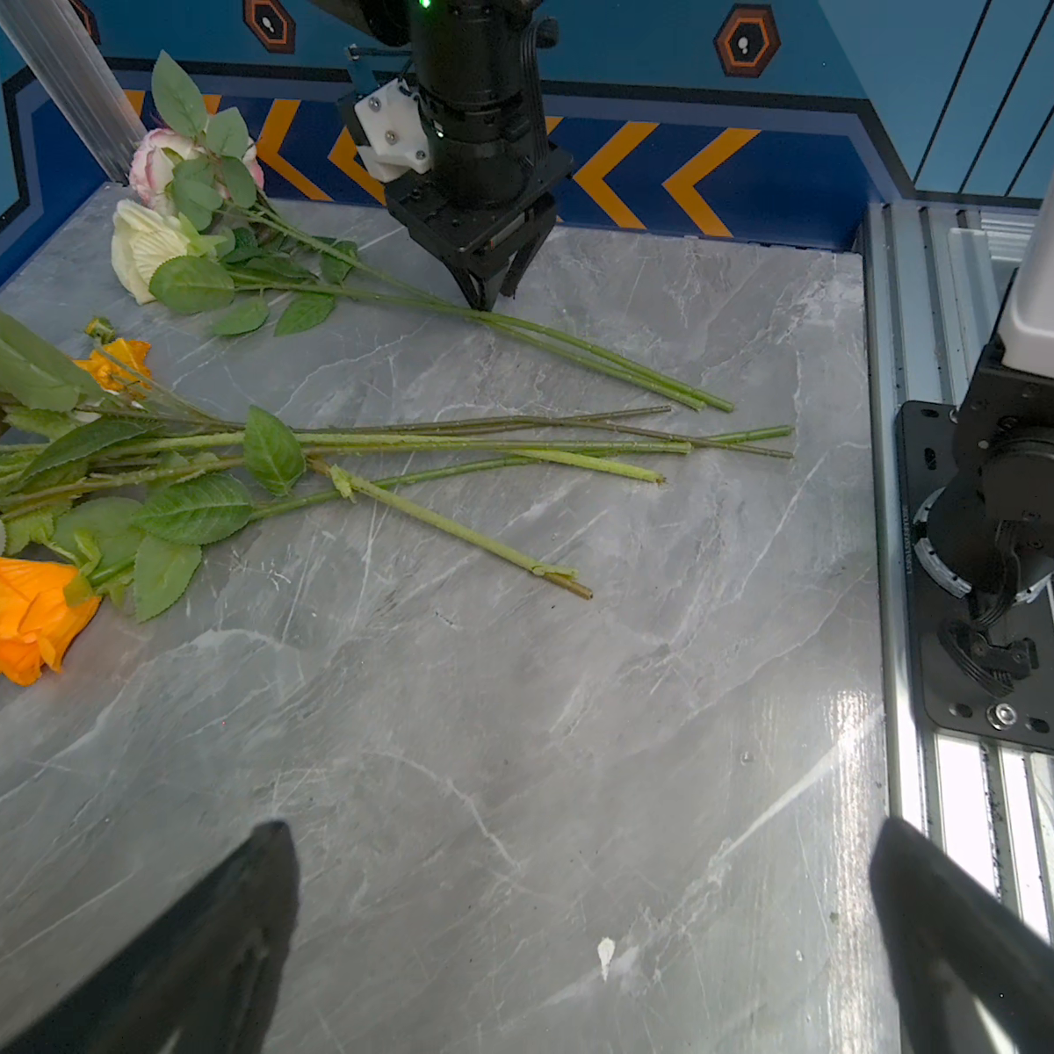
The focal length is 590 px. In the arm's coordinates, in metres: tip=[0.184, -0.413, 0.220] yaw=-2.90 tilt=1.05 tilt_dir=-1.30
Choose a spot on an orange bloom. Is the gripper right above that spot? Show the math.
Orange bloom: pixel (12, 620)
Spot straight below the gripper: (604, 903)
Gap right in the image ≈ -0.304 m
Gap up in the image ≈ 0.118 m
Image right, in the arm's axes = (cos(yaw), sin(yaw)) = (cos(-2.90), sin(-2.90)) = (-0.971, -0.239)
Image up, in the arm's axes = (-sin(yaw), cos(yaw)) = (0.239, -0.971)
Move = gap right × image right + gap up × image up = -0.304 × (-0.971, -0.239) + 0.118 × (0.239, -0.971) = (0.323, -0.042) m
Target = tip + move = (0.184, -0.413) + (0.323, -0.042) = (0.507, -0.455) m
Distance to move = √(0.323² + (-0.042)²) = 0.326 m
Lined up (within 0.02 m)? 0.326 ≥ 0.02, so no
